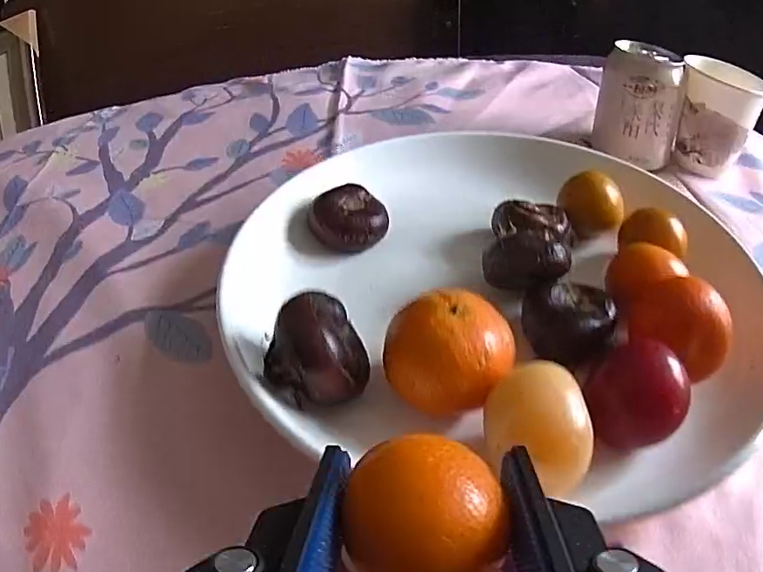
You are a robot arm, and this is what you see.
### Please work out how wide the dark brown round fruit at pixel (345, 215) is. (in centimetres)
~3.8 cm

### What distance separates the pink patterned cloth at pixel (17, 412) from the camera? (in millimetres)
~194 mm

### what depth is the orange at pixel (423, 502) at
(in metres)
~0.096 m

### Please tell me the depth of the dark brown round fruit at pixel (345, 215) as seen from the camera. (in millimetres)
~259 mm

